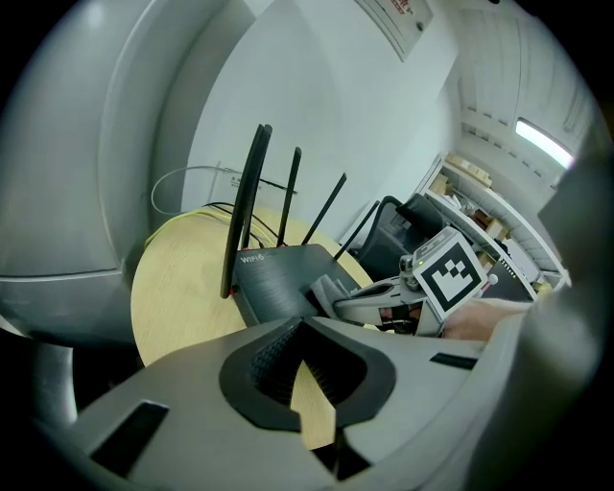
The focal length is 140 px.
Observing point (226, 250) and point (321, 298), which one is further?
point (321, 298)

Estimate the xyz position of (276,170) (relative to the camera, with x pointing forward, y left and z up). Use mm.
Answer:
(484, 101, 258)

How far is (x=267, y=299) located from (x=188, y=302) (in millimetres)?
111

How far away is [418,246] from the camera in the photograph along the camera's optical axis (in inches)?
33.03

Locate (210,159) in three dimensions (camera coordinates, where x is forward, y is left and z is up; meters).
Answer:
(0.358, 0.286, 0.250)

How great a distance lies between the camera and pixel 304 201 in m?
0.64

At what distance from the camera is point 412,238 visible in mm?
837

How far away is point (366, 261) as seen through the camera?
2.942 ft

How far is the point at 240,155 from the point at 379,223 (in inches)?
32.55

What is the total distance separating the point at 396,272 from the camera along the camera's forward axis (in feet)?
2.93

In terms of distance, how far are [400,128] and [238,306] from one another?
39.71 inches

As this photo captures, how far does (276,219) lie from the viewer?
0.49 metres

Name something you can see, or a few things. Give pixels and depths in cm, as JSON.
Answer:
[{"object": "router", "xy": [284, 278], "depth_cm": 23.0}]

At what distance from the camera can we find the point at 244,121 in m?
0.33

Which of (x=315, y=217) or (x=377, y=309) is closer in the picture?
(x=377, y=309)

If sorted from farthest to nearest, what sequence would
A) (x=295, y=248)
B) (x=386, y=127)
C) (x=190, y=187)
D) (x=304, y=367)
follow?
(x=386, y=127), (x=190, y=187), (x=295, y=248), (x=304, y=367)

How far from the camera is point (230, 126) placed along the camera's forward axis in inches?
12.69

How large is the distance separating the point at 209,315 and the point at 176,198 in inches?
17.24
